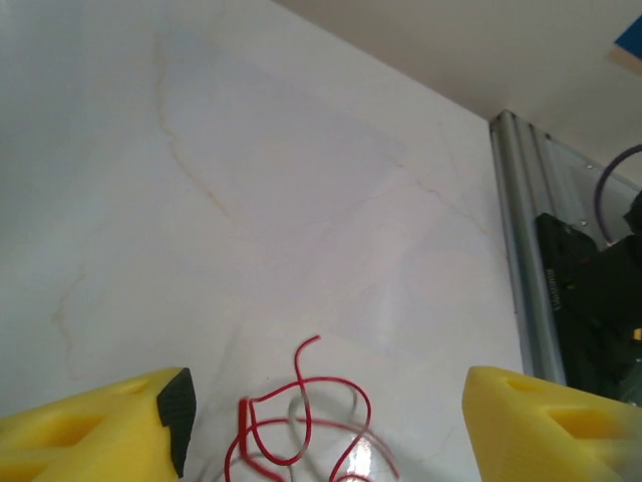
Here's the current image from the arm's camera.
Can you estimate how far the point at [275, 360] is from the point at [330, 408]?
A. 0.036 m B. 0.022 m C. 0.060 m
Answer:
A. 0.036 m
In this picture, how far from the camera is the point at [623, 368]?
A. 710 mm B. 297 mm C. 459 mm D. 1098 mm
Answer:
B. 297 mm
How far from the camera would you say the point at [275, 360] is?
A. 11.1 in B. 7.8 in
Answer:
B. 7.8 in
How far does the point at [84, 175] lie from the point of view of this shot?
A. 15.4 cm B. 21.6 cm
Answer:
B. 21.6 cm
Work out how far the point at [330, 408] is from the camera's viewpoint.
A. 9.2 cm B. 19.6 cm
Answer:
B. 19.6 cm
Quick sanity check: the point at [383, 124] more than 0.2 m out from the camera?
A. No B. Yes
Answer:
B. Yes
